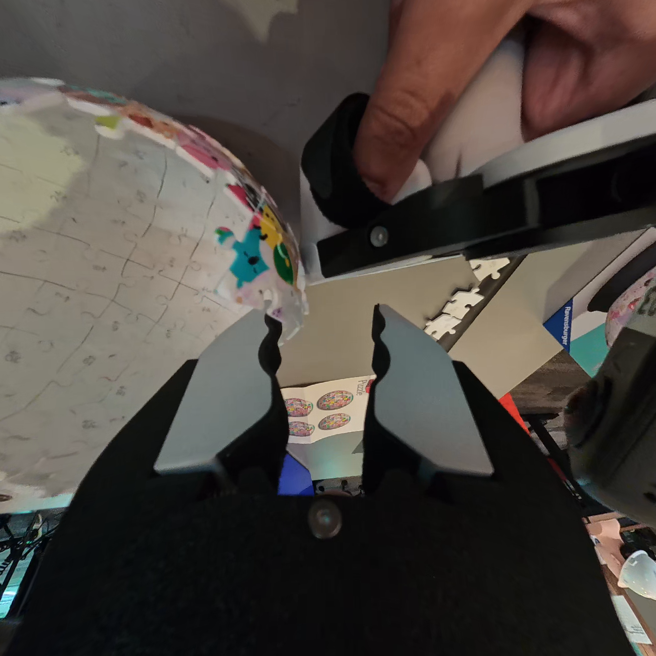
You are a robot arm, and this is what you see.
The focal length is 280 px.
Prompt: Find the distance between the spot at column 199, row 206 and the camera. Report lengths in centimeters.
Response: 9.1

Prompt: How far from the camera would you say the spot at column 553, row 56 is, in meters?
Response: 0.076

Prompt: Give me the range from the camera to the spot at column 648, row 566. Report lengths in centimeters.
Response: 162.2

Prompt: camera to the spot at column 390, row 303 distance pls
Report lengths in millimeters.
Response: 231

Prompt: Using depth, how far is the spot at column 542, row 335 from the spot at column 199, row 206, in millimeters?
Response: 354

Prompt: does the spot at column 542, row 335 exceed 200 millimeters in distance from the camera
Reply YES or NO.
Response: YES.

